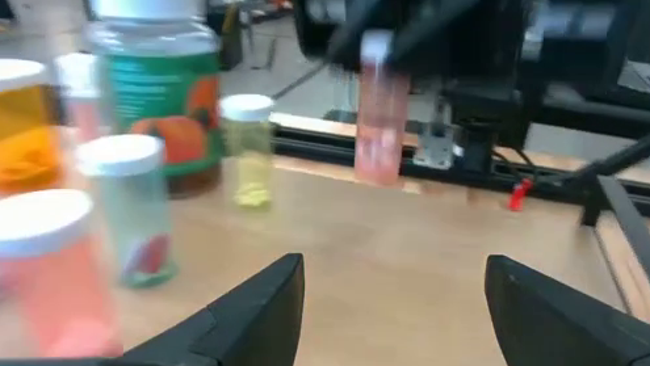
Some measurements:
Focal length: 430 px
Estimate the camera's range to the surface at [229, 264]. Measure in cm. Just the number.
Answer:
20.3
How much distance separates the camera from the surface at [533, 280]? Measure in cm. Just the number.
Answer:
8.4
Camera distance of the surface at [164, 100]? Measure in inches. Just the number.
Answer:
8.9
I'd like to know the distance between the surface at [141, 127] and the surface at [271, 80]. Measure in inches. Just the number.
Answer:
144.1
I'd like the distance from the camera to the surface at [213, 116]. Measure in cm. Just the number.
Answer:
24.8
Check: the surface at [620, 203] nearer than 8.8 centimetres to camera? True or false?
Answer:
False
